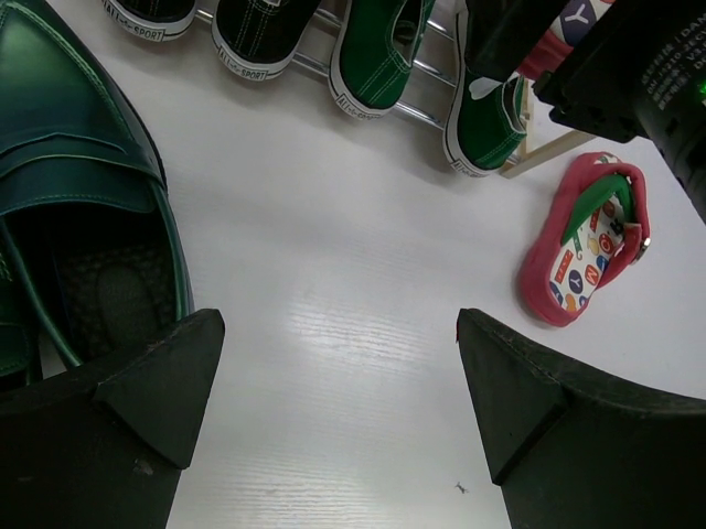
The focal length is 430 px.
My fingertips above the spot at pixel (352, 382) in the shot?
yes
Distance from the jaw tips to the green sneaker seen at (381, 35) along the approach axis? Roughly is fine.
280 mm
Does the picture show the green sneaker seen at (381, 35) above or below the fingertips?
above
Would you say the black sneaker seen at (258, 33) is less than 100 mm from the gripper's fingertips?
no
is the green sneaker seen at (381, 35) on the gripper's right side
yes
